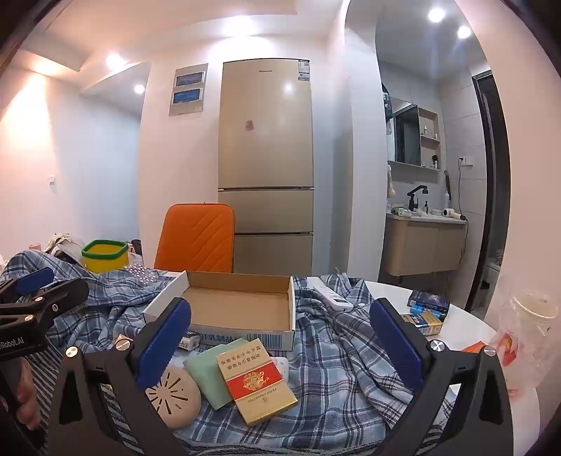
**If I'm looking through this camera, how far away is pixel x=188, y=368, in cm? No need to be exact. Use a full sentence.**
Pixel x=188, y=368 is at a depth of 20 cm.

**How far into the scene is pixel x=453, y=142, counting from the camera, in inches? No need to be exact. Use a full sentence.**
Measured from the camera, pixel x=453, y=142 is 55 in away.

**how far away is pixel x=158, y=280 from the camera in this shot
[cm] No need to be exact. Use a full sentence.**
The depth of pixel x=158, y=280 is 48 cm.

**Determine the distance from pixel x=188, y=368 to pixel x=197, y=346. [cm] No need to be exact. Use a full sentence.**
The estimated distance from pixel x=197, y=346 to pixel x=188, y=368 is 6 cm.

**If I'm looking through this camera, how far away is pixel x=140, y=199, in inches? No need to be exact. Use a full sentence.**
From the lens, pixel x=140, y=199 is about 63 in away.

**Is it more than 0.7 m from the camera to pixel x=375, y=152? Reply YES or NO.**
YES

